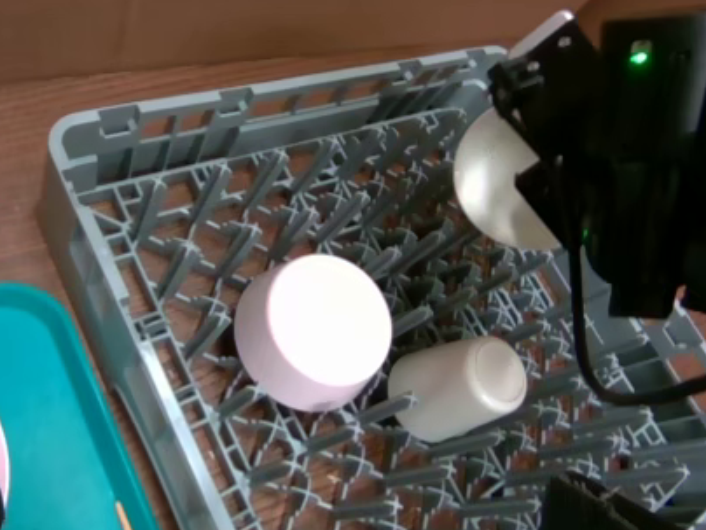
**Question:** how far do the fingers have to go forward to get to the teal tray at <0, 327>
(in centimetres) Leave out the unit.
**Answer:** 28.4

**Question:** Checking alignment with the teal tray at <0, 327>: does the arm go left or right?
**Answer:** left

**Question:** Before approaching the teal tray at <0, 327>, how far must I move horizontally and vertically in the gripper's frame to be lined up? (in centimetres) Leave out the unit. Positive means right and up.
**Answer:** -19.6, -13.2

